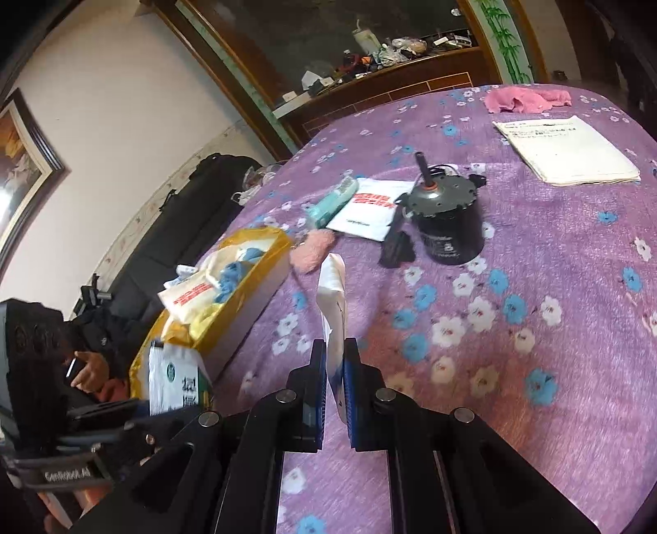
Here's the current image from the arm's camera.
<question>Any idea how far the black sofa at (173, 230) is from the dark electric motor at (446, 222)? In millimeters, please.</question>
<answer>About 1346 millimeters apart.</answer>
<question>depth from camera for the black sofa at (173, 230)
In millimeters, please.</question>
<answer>Maybe 1126 millimeters.</answer>
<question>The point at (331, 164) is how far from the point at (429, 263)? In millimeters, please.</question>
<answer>Roughly 352 millimeters in a straight line.</answer>
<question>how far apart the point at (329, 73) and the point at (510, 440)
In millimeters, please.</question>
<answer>About 1510 millimeters apart.</answer>
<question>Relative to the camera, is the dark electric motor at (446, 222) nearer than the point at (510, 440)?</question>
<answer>No.</answer>
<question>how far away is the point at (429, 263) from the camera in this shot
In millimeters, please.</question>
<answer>206 millimeters or so.</answer>
